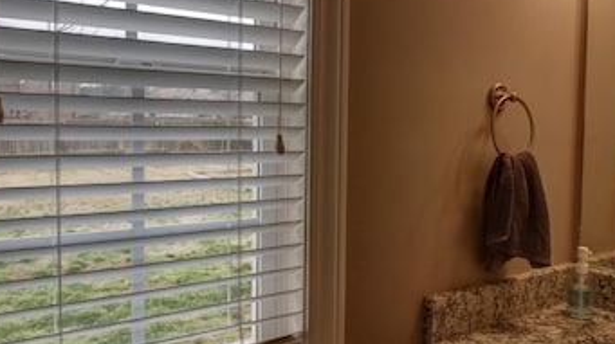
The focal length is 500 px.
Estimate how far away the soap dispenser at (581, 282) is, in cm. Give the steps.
Endpoints: (580, 246), (580, 319)
Physical span ≈ 20.4 cm
Span in pixels = 319 − 246 = 73 px
Distance from the camera = focal length × physical span / span in pixels = 500 × 20.4 / 73 = 139.7 cm
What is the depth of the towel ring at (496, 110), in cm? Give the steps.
Endpoints: (502, 83), (502, 152)
Physical span ≈ 17.9 cm
Span in pixels = 152 − 83 = 69 px
Distance from the camera = focal length × physical span / span in pixels = 500 × 17.9 / 69 = 129.7 cm
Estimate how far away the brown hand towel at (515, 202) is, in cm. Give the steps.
Endpoints: (528, 151), (533, 267)
Physical span ≈ 29.2 cm
Span in pixels = √((533 − 528)² + (267 − 151)²) = 116 px
Distance from the camera = focal length × physical span / span in pixels = 500 × 29.2 / 116 = 125.9 cm
